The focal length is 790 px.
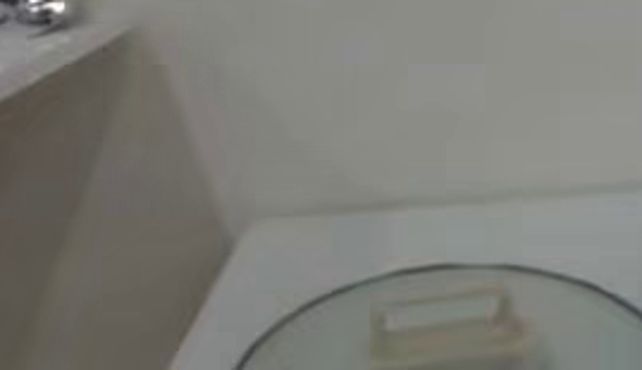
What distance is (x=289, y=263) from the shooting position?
65.8 centimetres

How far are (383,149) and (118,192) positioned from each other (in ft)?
0.853

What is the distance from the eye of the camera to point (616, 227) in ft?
2.042

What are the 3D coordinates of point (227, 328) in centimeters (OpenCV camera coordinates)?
(-6.6, 10.4, 58.1)

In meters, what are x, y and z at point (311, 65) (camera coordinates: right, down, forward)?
(-0.006, -0.105, 0.700)

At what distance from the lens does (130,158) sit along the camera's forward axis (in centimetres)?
76.4

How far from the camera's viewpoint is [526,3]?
649 mm

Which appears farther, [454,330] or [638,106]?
[638,106]

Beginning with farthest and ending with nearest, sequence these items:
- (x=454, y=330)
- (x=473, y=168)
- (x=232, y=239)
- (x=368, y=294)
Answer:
(x=232, y=239) → (x=473, y=168) → (x=368, y=294) → (x=454, y=330)

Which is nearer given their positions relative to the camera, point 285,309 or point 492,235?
point 285,309

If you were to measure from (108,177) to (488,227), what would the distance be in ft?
1.195

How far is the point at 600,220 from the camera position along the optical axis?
25.20 inches

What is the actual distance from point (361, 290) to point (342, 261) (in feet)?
0.203

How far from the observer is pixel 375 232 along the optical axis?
0.685 meters

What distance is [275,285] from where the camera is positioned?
62.7cm

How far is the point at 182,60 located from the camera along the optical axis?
719mm

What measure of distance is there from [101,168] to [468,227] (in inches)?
13.91

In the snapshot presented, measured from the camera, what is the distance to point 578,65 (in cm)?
66.0

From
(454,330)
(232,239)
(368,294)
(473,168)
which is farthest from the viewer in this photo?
(232,239)

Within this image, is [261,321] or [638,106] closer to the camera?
[261,321]

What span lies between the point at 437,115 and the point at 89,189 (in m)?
0.342

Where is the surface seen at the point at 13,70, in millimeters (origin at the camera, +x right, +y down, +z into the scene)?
(-195, -73, 528)

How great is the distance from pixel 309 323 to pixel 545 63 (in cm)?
30.4
